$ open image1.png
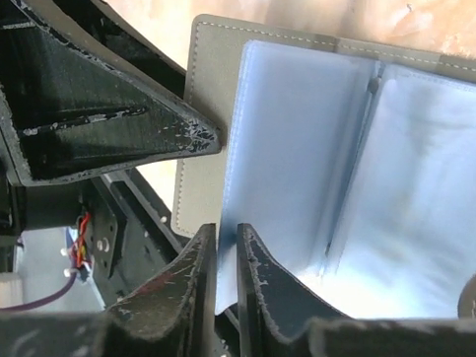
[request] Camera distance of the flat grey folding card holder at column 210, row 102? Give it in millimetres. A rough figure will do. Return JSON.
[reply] {"result_mm": 165}
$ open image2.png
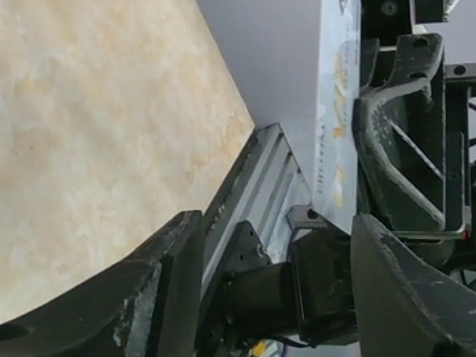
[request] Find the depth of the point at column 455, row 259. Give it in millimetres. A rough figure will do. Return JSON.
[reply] {"result_mm": 340}
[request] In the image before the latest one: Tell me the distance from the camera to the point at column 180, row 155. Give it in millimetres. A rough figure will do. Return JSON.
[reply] {"result_mm": 177}
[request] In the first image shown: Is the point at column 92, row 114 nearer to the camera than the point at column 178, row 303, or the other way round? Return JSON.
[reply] {"result": "point at column 178, row 303"}
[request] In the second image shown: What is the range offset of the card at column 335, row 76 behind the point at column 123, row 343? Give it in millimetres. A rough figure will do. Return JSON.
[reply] {"result_mm": 82}
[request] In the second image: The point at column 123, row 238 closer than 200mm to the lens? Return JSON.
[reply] {"result": false}
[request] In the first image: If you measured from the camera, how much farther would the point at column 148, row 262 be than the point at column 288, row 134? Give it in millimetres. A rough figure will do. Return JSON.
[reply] {"result_mm": 208}
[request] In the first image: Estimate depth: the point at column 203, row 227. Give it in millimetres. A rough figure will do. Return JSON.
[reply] {"result_mm": 136}
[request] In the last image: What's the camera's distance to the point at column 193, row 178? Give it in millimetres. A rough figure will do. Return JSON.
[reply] {"result_mm": 526}
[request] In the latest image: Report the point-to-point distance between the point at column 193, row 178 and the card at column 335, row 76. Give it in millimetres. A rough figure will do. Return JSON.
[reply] {"result_mm": 373}
